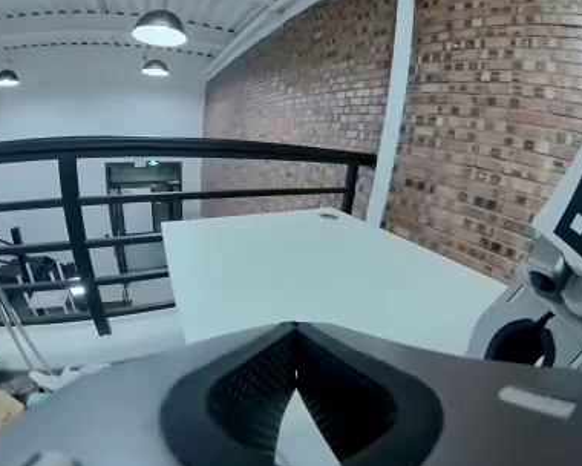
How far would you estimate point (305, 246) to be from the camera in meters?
0.55

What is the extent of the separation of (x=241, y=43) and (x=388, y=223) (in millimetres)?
3532

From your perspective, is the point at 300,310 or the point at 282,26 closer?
the point at 300,310

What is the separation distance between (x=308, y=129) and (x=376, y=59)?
2.888 feet

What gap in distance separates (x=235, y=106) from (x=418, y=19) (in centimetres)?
319.8

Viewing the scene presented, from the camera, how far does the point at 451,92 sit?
94.4 cm

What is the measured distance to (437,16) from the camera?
848mm

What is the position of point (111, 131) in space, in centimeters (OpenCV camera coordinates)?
(-398.2, -214.9, 406.4)

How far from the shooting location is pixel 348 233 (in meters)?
0.65

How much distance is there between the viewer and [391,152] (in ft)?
3.87

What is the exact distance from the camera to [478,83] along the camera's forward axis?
0.81 meters

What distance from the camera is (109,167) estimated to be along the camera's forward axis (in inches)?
180.74

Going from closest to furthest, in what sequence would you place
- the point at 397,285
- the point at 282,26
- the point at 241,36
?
the point at 397,285, the point at 282,26, the point at 241,36

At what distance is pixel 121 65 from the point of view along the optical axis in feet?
11.71

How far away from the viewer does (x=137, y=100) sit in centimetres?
410.6

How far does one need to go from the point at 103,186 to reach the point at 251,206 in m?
4.10

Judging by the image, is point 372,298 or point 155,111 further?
point 155,111

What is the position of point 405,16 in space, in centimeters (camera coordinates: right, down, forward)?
(63.0, -117.9, 87.5)

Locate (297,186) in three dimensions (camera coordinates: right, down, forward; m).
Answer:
(0.068, -0.466, 2.272)

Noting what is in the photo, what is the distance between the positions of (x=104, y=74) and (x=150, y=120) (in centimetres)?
146.0

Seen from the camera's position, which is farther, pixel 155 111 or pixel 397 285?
pixel 155 111

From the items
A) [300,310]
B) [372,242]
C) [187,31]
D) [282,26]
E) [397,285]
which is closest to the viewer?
[300,310]

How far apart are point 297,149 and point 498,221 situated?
41.39 inches
